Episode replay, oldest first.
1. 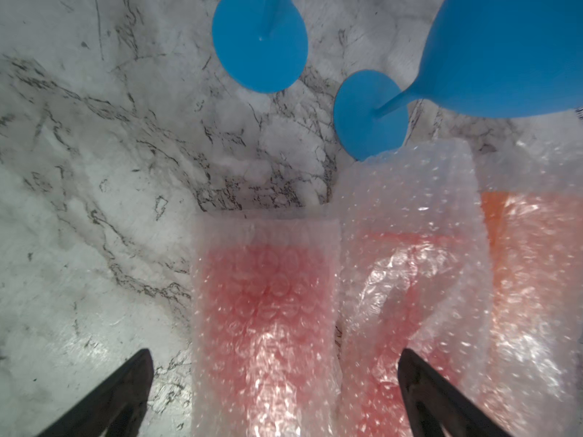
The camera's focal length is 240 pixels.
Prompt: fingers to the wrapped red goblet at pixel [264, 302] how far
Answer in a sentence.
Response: The distance separating the wrapped red goblet at pixel [264, 302] from the fingertips is 0.023 meters.

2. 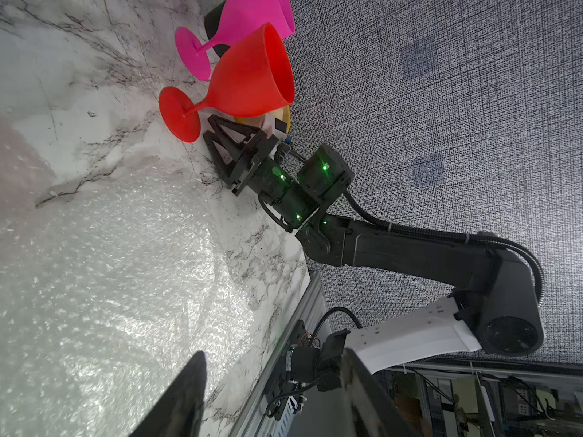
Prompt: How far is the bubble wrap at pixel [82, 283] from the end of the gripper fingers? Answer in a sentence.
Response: Distance from the claw tips to the bubble wrap at pixel [82, 283] is estimated at 0.206 meters.

